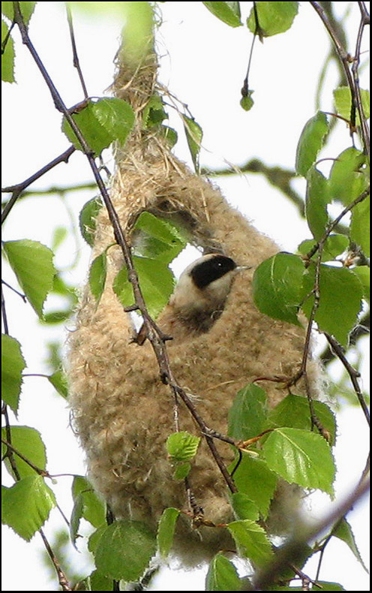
Depth of the hanging nest @ x=196, y=365 from the viewer in inches? Just the number.

20.7

How far is the bird @ x=196, y=298 away from the thin twig @ x=75, y=52 in inches? Just the number.

8.0

Does the bird appear deeper in the image than the thin twig @ x=75, y=52?

Yes.

camera to the green leaf @ x=334, y=300 longer than camera to pixel x=146, y=354?

No.

Give me the range from the camera to pixel x=96, y=103. Answer in inches. Just the number.

18.0

For this image, determine the depth of pixel x=326, y=479. Answer in inches. Just the number.

16.3

